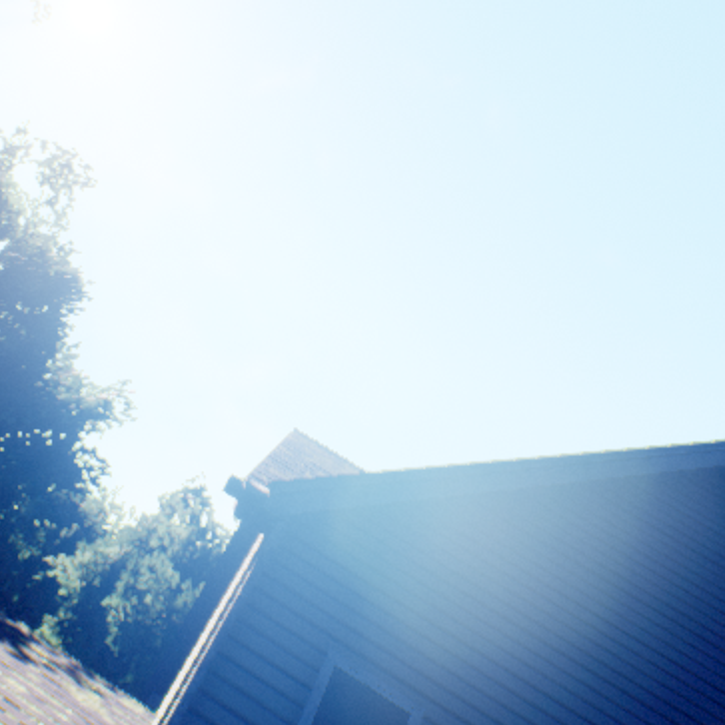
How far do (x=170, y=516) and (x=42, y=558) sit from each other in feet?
60.3

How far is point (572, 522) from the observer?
8.47 meters

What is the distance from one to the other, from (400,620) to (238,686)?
1.77 metres

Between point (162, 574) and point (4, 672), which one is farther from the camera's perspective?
point (162, 574)

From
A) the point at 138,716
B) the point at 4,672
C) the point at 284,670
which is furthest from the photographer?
the point at 138,716

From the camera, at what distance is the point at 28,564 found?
195ft

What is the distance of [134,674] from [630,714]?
1268 inches

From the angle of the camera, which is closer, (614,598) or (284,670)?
(284,670)

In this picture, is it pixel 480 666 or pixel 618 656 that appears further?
pixel 618 656

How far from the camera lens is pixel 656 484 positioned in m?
9.36

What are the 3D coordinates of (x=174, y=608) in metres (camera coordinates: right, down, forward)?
(-11.11, 14.05, 38.49)

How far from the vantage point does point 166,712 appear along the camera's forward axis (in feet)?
18.9

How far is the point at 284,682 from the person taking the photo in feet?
20.5

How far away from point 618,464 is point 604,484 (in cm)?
42

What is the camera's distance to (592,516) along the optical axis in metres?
8.64

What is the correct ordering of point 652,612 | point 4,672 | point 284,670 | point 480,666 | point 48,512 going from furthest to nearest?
point 48,512, point 652,612, point 4,672, point 480,666, point 284,670

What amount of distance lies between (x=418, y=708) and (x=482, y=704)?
0.72 meters

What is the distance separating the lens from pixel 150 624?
3485cm

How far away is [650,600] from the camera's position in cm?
822

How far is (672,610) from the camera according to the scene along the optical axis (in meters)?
8.25

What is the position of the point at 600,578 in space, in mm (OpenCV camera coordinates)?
(2777, 2484, 8144)

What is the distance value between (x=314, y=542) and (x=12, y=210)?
3372 centimetres

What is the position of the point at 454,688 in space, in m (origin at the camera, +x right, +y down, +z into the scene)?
(0.87, 3.14, 6.79)
